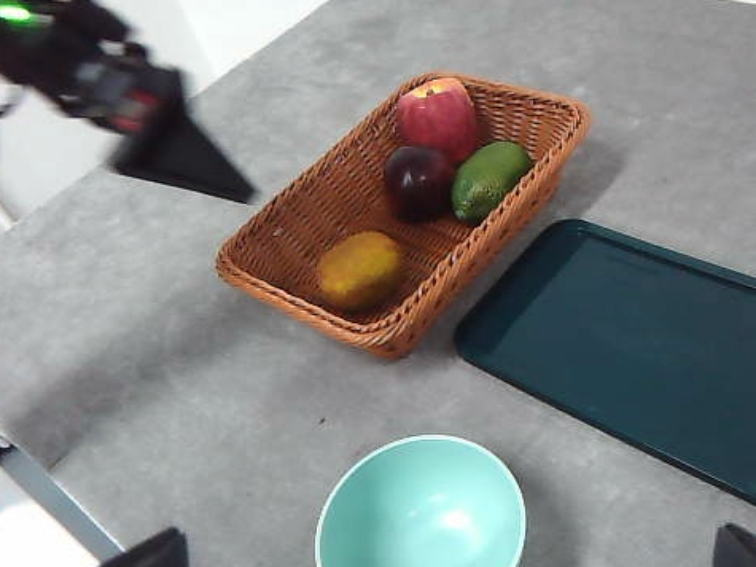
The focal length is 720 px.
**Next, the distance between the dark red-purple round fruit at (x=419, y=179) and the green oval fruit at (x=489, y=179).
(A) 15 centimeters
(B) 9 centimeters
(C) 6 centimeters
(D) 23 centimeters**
(C) 6 centimeters

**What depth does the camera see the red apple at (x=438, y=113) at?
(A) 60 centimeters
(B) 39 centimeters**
(A) 60 centimeters

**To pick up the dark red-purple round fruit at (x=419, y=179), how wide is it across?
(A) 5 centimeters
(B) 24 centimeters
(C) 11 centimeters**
(A) 5 centimeters

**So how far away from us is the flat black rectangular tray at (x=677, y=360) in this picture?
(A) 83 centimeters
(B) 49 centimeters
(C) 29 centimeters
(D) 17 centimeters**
(B) 49 centimeters

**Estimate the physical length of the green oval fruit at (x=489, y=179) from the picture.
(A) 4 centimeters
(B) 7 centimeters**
(B) 7 centimeters

